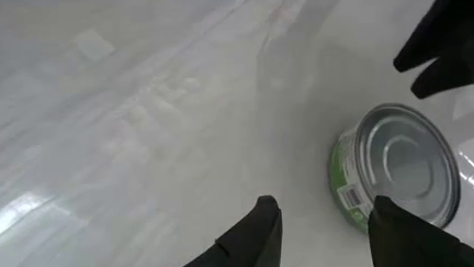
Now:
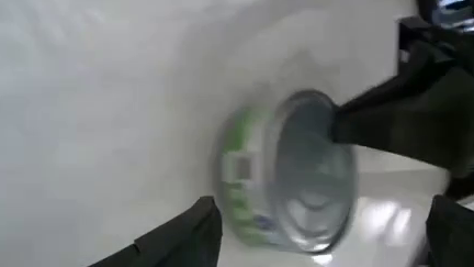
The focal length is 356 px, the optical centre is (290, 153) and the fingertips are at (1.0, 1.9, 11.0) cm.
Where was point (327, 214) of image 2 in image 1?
[436, 195]
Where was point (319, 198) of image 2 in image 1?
[422, 184]
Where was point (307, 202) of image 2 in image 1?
[413, 194]
